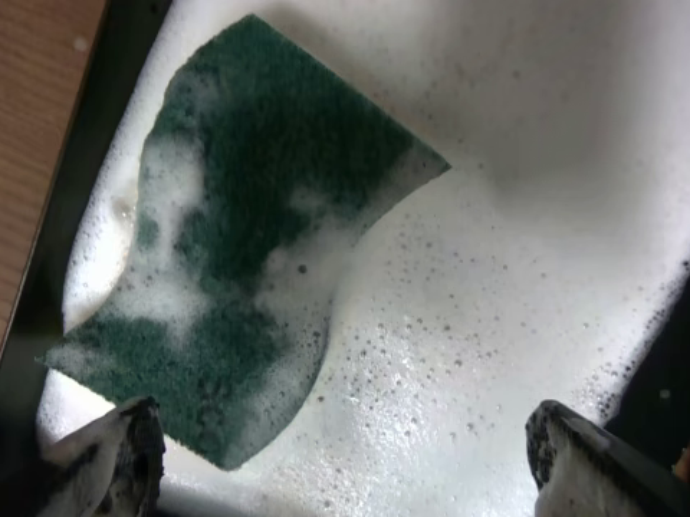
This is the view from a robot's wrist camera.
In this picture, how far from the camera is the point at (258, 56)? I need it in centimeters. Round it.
about 13 centimeters
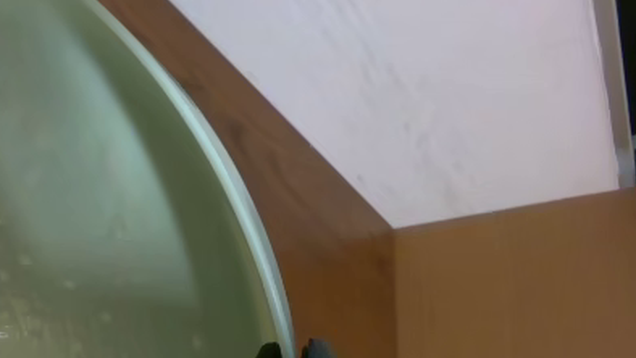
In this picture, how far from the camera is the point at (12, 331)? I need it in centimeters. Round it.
about 11 centimeters
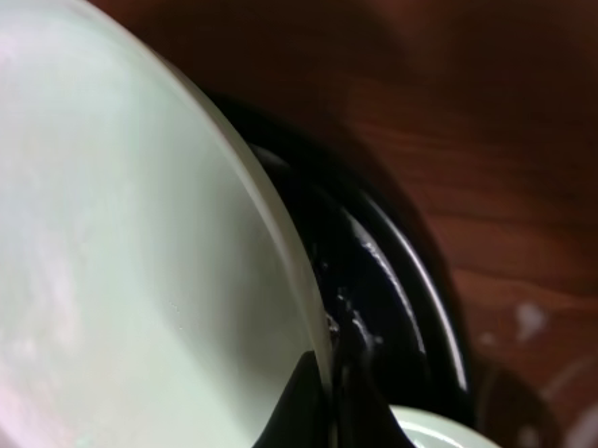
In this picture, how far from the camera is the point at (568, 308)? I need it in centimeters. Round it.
about 23 centimeters
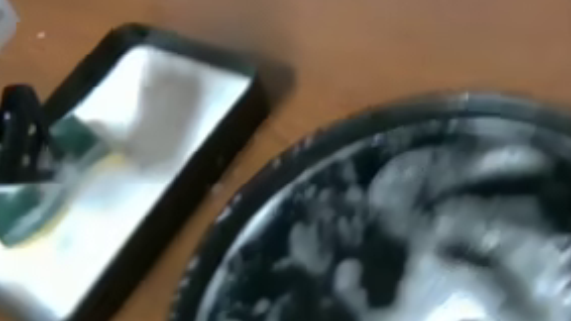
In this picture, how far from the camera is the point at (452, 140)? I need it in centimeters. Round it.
about 48 centimeters
